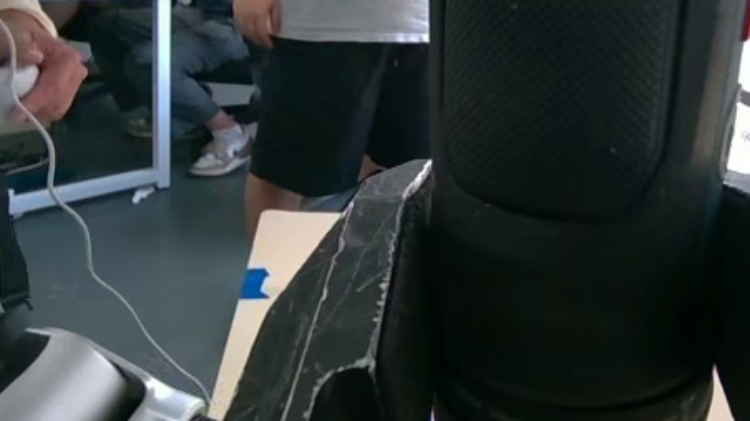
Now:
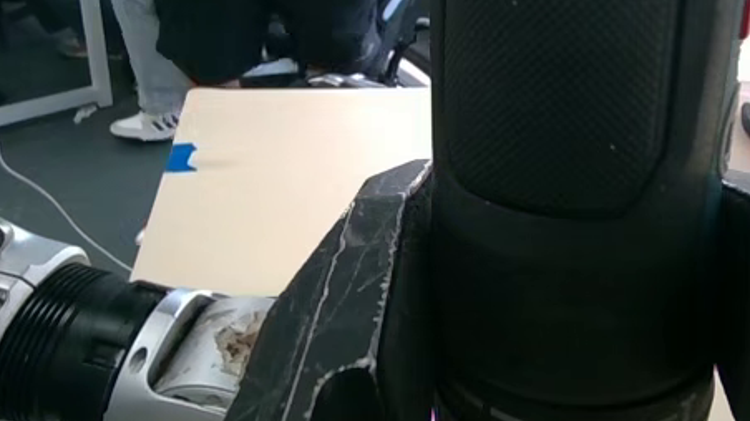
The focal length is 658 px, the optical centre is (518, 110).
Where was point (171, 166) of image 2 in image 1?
[245, 292]
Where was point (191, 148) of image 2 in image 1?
[264, 274]
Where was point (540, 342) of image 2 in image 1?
on the gripper
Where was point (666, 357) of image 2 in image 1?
on the gripper
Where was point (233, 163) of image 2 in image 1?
hidden
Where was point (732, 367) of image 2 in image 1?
on the gripper
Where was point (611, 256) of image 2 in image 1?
on the gripper
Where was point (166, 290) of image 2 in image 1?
out of view
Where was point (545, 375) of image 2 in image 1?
on the gripper
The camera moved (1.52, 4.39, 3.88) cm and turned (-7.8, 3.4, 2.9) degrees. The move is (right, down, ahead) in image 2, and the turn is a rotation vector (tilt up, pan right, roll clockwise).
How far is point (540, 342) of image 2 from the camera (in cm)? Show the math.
In image 1: it moves with the camera, so can't triangulate
Depth: about 7.3 cm
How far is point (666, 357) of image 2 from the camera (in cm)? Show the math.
In image 1: it moves with the camera, so can't triangulate
Depth: about 7.5 cm
